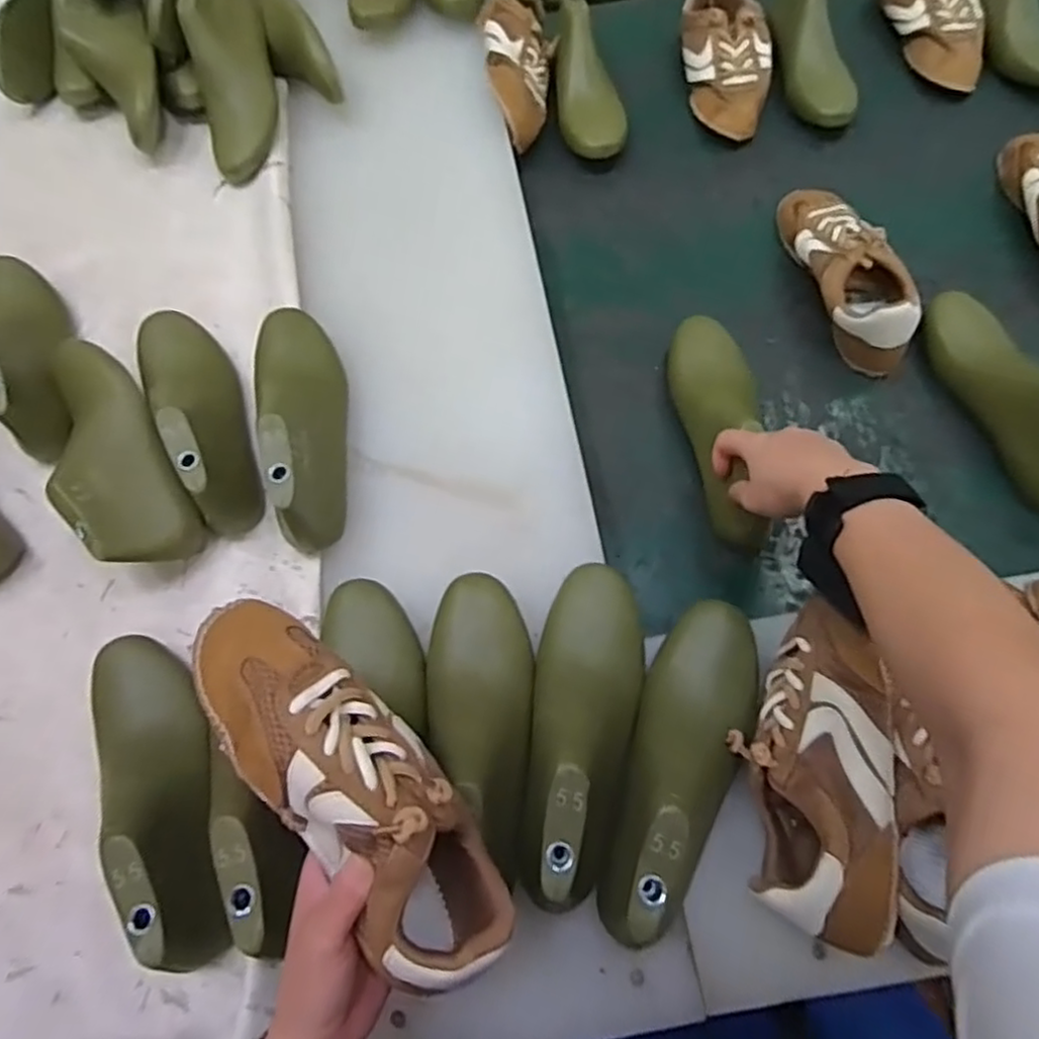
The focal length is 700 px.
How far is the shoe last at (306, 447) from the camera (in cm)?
58.1
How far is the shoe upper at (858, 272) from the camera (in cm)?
68.1
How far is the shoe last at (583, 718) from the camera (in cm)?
47.5
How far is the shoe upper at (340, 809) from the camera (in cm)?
36.1
